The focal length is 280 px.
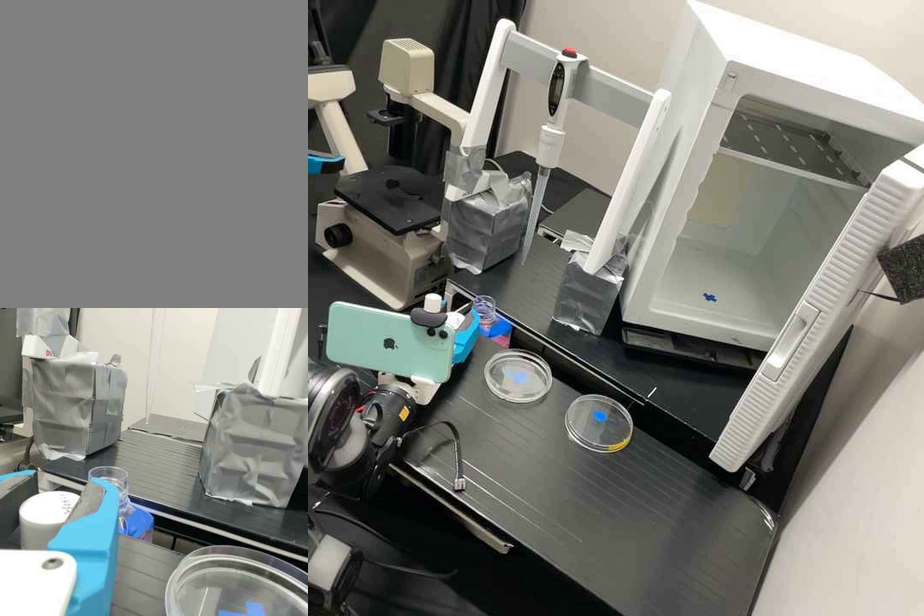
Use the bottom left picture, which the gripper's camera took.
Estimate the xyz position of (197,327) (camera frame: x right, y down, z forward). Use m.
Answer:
(0.164, -0.510, 1.080)

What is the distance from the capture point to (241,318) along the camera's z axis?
43.5 centimetres

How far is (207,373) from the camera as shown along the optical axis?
1.753ft

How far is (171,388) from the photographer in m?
1.167

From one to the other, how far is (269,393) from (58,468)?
23.2 centimetres

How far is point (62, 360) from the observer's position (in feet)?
1.094

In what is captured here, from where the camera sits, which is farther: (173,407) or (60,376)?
(173,407)

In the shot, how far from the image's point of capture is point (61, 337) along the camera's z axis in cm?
35.6

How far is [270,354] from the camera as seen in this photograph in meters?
0.269

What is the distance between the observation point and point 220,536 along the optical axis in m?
0.265

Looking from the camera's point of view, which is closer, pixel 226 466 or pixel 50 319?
pixel 226 466

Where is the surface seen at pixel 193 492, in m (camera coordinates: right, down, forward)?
(0.043, 0.034, 0.310)

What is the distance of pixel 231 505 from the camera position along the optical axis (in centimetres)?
29.3

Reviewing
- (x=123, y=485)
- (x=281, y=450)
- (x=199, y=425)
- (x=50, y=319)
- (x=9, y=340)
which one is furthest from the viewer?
(x=9, y=340)

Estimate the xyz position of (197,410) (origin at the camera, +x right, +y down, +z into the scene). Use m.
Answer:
(0.092, -0.108, 0.589)

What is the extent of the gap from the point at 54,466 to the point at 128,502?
10.9 cm

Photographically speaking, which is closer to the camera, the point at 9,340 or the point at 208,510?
the point at 208,510

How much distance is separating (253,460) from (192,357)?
3.004 feet

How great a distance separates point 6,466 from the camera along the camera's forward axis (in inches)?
16.53

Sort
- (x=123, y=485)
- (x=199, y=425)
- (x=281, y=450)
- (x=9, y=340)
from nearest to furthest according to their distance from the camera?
(x=123, y=485) < (x=281, y=450) < (x=199, y=425) < (x=9, y=340)

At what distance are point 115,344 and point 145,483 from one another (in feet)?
3.369

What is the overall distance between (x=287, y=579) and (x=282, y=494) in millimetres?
131

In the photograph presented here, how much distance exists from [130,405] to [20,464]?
847 millimetres
